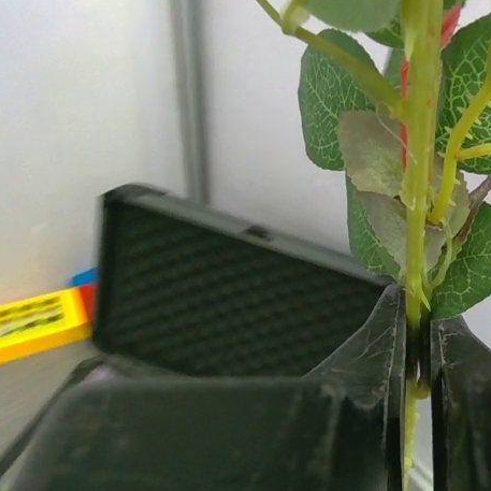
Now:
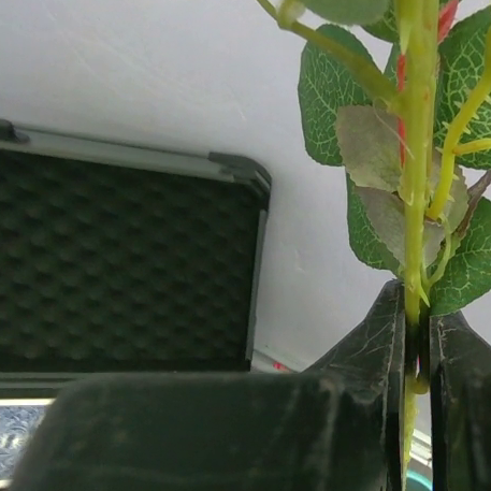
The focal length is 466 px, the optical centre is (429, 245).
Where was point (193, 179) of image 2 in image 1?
[357, 278]
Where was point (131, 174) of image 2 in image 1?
[320, 268]
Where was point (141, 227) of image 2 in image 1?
[316, 303]
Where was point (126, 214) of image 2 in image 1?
[309, 293]
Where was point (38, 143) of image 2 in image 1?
[275, 242]
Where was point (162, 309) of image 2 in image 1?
[313, 363]
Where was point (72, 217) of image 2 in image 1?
[277, 289]
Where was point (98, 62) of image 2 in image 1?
[316, 192]
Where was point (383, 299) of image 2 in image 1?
on the gripper
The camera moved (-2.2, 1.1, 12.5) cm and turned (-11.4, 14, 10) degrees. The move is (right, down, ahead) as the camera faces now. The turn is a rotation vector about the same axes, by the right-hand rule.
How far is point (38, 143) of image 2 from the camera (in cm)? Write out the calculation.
In image 1: (275, 242)
Lens distortion: too large to triangulate
Estimated depth: about 30.4 cm
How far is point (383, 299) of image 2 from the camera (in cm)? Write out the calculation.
In image 1: it moves with the camera, so can't triangulate
Estimated depth: about 12.6 cm
